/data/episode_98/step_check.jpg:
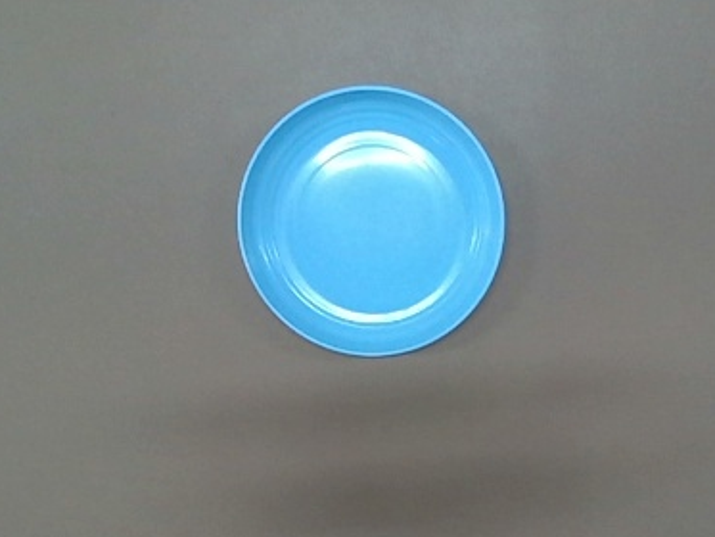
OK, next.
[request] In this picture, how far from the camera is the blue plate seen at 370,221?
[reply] Approx. 57.3 centimetres.
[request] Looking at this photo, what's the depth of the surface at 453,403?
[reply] Approx. 58.6 centimetres.
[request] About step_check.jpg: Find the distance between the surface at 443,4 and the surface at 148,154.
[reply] Approx. 24.8 centimetres.
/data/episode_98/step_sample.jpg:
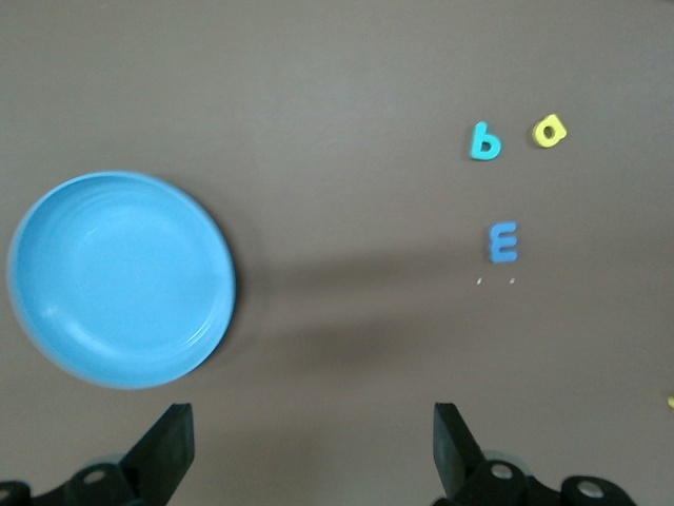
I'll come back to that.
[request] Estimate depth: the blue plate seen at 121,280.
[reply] Approx. 38.0 centimetres.
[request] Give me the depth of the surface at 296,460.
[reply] Approx. 42.2 centimetres.
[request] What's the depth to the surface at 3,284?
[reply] Approx. 38.6 centimetres.
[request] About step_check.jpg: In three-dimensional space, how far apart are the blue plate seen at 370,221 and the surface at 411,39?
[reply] Approx. 13.7 centimetres.
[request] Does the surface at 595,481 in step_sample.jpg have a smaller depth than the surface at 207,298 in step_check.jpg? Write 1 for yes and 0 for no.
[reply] 1
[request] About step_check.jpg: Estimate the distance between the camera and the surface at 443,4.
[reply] Approx. 56.1 centimetres.
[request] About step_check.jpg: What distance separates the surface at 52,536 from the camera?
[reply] Approx. 62.4 centimetres.
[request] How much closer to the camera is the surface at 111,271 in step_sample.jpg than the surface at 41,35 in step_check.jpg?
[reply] 20.9 centimetres.
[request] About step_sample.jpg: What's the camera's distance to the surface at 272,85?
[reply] Approx. 36.0 centimetres.
